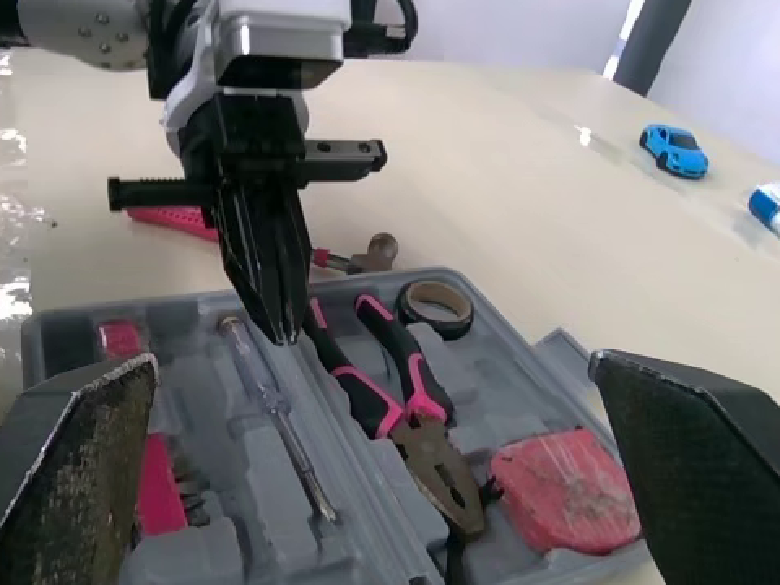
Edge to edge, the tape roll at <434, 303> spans 41 millimeters.
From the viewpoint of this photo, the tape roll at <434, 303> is 350 millimeters away.
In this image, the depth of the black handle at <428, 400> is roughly 287 millimeters.
